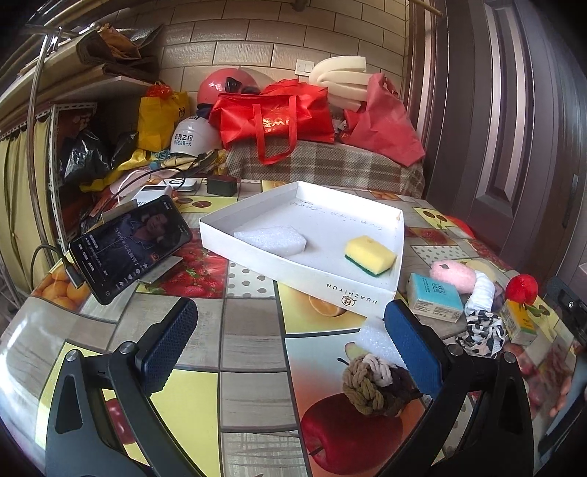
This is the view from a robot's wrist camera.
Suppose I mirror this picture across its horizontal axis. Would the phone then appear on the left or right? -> Left.
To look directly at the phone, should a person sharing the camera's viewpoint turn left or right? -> Left.
